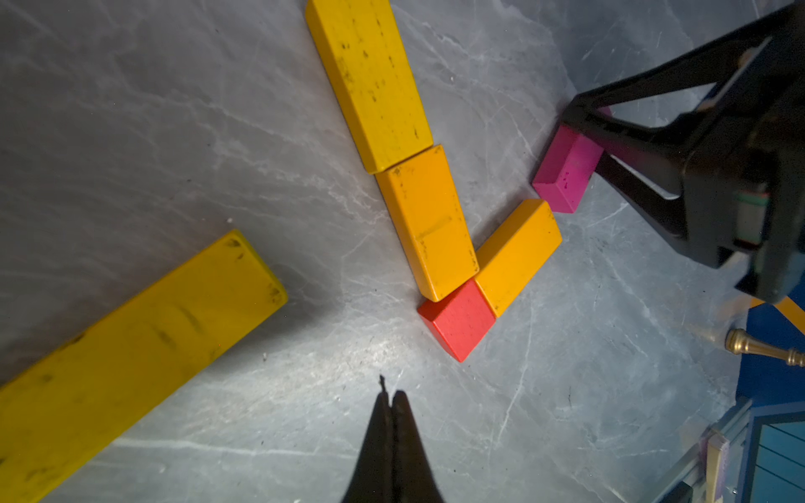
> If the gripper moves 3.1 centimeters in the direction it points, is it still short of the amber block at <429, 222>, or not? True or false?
True
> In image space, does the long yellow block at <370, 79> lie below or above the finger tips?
The long yellow block at <370, 79> appears above the finger tips in the image.
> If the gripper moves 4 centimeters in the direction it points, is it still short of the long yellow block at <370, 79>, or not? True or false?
True
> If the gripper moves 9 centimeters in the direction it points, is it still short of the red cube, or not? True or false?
False
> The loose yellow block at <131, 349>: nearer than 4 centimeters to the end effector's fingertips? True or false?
False
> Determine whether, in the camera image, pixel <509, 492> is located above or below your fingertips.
Pixel <509, 492> appears below the fingertips in the camera image.
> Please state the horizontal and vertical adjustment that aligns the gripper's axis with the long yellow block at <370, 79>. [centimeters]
Aligning the claw with the long yellow block at <370, 79> in the gripper's frame takes 1 centimeter to the left and 9 centimeters up.
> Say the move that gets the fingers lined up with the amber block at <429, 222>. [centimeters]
Slide 2 centimeters to the right and 4 centimeters up.
